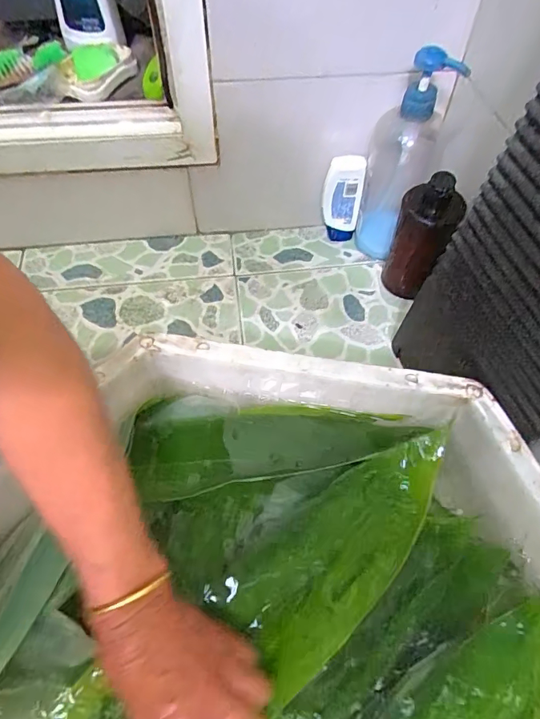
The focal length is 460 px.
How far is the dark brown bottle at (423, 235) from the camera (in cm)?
57.1
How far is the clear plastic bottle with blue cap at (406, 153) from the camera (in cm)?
56.9
